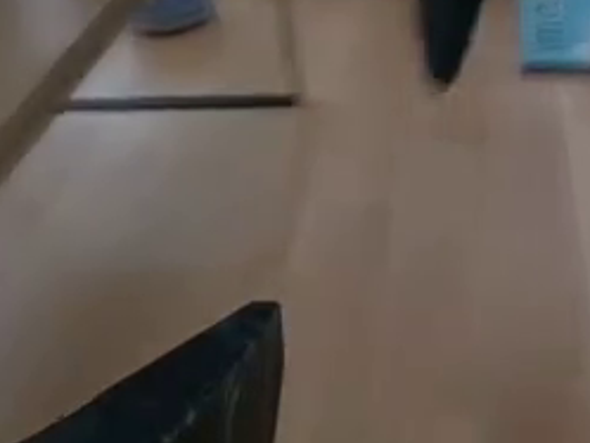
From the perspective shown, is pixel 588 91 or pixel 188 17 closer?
pixel 588 91

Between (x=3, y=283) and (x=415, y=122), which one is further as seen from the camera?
(x=415, y=122)

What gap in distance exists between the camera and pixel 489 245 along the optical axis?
336 millimetres

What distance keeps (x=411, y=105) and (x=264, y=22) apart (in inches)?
6.40

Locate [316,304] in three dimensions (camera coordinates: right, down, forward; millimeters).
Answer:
(10, 35, 326)

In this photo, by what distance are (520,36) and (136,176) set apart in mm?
257

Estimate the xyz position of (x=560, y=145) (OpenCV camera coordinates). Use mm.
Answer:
(139, -40, 386)

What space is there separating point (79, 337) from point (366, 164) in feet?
0.53

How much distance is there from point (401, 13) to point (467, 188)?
214 mm

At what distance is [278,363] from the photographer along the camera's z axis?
0.11 meters

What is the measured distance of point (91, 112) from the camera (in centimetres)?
48.6

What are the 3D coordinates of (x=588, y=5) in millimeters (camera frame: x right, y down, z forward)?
(195, -144, 486)

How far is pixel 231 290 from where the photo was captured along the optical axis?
341mm

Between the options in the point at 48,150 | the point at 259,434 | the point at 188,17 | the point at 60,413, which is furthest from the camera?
the point at 188,17

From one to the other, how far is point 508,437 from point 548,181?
150mm

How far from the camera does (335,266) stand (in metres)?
0.34

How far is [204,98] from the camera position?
479 mm

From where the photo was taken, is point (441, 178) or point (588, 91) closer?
point (441, 178)

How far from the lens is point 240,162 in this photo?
1.371 feet

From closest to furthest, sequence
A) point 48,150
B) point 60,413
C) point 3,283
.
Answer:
point 60,413 → point 3,283 → point 48,150

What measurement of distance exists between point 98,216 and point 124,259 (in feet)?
0.14

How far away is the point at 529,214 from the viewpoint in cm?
34.8

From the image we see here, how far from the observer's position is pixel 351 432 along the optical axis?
0.27 metres
